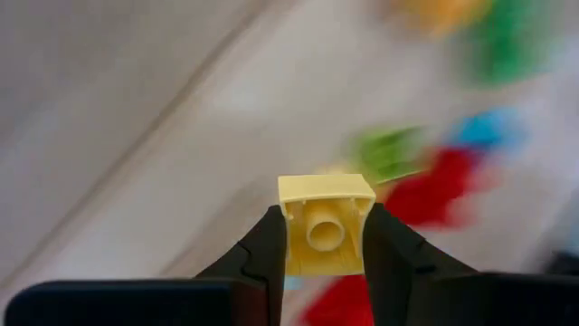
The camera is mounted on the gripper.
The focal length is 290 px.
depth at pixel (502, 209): 26cm
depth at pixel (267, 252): 7cm
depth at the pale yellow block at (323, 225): 10cm
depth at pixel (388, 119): 19cm
